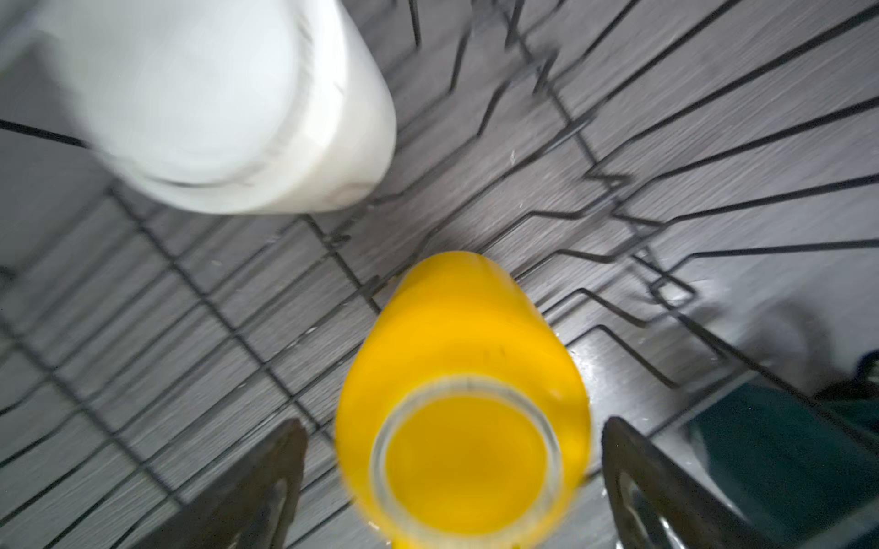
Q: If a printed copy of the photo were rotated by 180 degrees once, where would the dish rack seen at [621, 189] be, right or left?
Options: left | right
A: left
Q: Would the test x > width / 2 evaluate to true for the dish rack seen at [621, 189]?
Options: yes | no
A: yes
